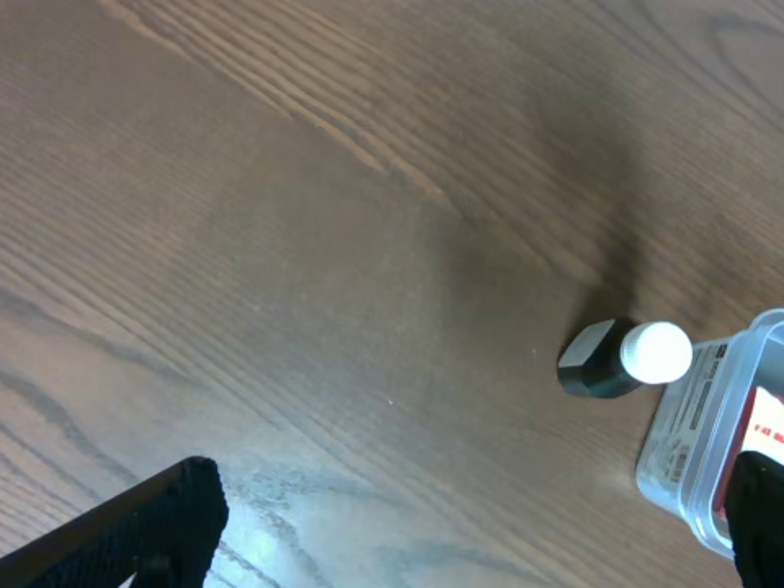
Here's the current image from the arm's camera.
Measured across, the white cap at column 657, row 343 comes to 3.4 centimetres.
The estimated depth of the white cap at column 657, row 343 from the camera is 25.7 centimetres.
